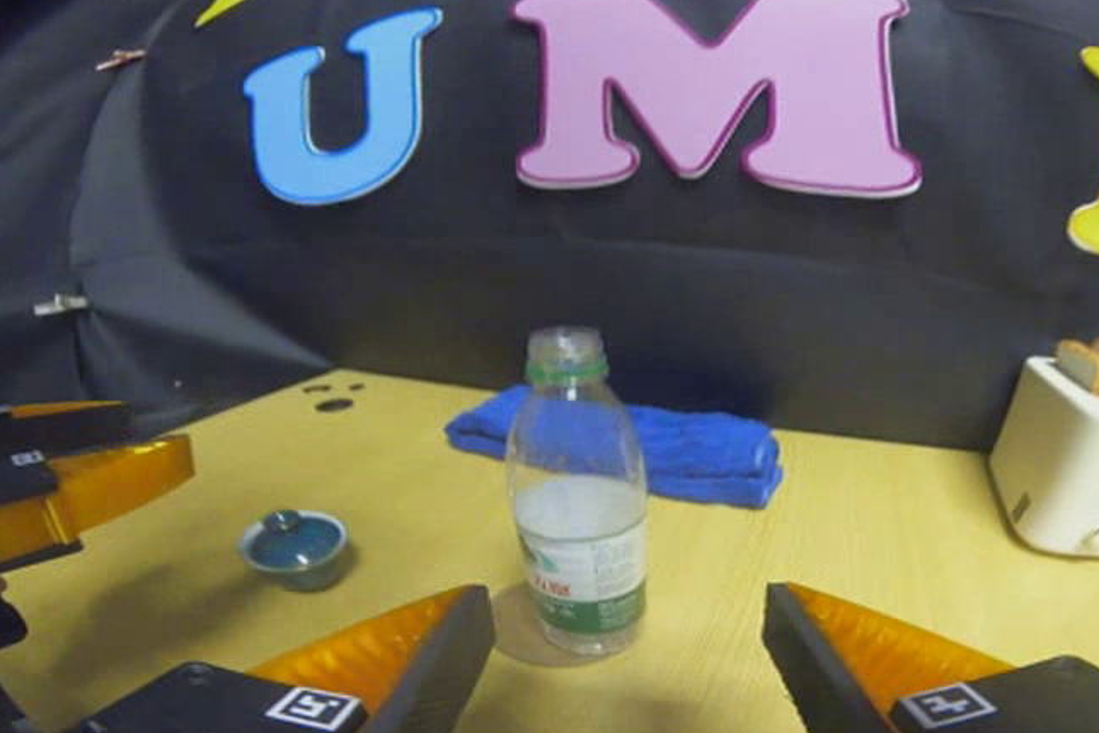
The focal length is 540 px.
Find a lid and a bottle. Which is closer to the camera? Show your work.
Lid: at (295, 537), depth ≈ 31.1 cm
Bottle: at (576, 474), depth ≈ 22.4 cm
Compare the depths: 22.4 < 31.1
Answer: bottle
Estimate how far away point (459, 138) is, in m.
0.478
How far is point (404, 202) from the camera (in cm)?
53.7
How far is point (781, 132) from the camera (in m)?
0.411
